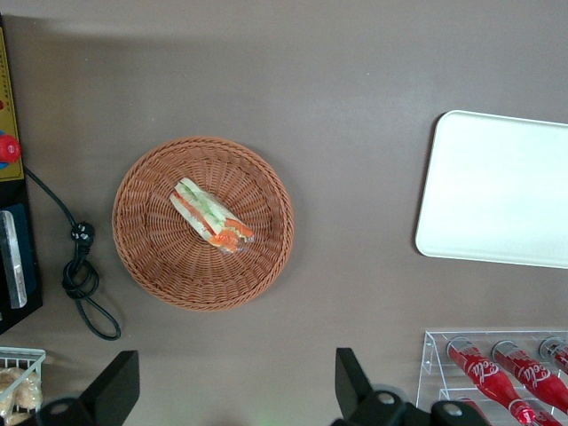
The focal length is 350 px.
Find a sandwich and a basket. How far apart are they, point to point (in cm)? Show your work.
Sandwich: pixel (211, 215), depth ≈ 50.4 cm
Basket: pixel (151, 258), depth ≈ 59.5 cm
Gap across the image ≈ 14.5 cm
Depth gap = 59.5 - 50.4 = 9.1 cm
Distance = sqrt(gap across the image^2 + depth gap^2) = sqrt(14.5^2 + 9.1^2) = 17.1 cm
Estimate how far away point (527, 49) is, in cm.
59.6
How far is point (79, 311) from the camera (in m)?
0.619
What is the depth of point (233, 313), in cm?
65.0
